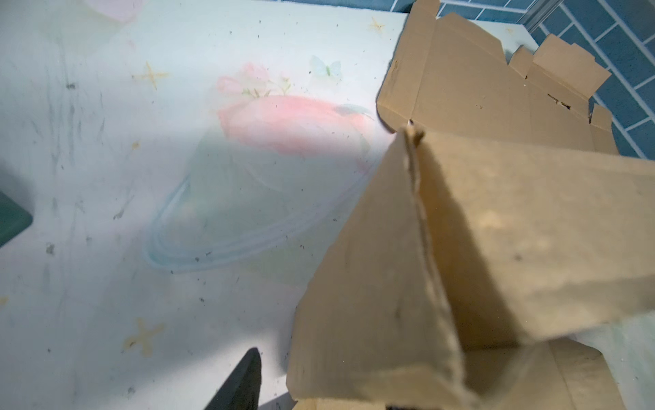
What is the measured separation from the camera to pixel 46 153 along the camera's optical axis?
177 millimetres

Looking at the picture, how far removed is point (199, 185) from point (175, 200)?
2.2 centimetres

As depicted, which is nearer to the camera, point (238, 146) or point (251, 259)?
point (251, 259)

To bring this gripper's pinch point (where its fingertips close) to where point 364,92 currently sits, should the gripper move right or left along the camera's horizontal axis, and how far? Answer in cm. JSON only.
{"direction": "right", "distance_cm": 6.1}

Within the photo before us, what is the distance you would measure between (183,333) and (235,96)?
0.215m

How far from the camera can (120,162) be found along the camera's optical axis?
0.622ft

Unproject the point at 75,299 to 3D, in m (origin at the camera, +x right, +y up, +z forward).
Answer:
(-0.163, -0.046, 0.153)

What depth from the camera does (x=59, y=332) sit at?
5.73 inches

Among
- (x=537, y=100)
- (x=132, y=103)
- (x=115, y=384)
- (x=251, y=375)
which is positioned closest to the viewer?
(x=251, y=375)

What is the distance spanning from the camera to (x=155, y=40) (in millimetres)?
238

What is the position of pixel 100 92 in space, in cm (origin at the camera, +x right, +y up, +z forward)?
(-19.4, 11.1, 20.4)

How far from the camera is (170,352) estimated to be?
0.518 ft

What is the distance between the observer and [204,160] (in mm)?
210

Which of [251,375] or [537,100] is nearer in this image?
[251,375]

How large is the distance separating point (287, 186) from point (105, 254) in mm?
147

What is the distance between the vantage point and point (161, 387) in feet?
0.494

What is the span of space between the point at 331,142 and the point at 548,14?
72.7cm

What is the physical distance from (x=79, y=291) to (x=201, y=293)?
0.076 meters

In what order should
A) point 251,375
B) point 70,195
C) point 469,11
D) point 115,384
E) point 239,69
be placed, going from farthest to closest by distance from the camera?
point 469,11 > point 239,69 > point 70,195 > point 115,384 > point 251,375

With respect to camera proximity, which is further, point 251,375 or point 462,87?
point 462,87

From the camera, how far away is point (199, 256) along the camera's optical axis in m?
0.183

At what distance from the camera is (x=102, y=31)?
22.4 centimetres

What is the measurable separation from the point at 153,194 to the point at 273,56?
0.206m

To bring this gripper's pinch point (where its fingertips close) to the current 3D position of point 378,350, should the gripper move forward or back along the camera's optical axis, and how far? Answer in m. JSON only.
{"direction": "back", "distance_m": 0.041}

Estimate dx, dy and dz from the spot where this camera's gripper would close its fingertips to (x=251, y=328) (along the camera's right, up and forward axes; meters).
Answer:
(-0.050, -0.023, 0.082)

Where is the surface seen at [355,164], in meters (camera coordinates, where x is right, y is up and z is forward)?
(0.042, 0.063, 0.259)

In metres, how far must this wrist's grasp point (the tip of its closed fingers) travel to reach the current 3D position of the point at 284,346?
0.096
